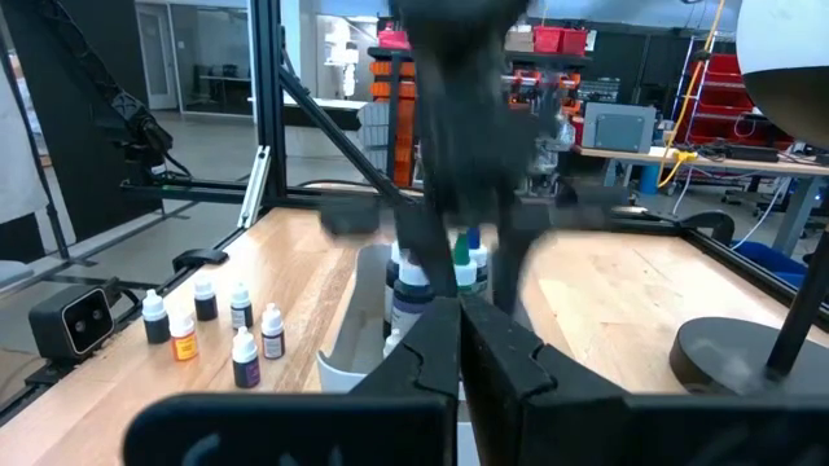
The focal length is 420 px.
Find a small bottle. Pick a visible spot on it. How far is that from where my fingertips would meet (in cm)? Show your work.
Where the fingertips would meet: at (457, 306), depth ≈ 10.9 cm
Small bottle: at (272, 316), depth ≈ 35.1 cm
Forward = object depth - fingertip depth = 35.1 - 10.9 = 24.2 cm
Right of the fingertips ≈ -13.1 cm
Down from the fingertips ≈ 5.0 cm
Straight-line distance = √(forward² + right² + down²) = √(24.2² + (-13.1)² + 5.0²) = 28.0 cm
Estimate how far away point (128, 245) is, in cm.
256.8
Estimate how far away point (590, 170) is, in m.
2.466
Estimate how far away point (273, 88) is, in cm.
67.8
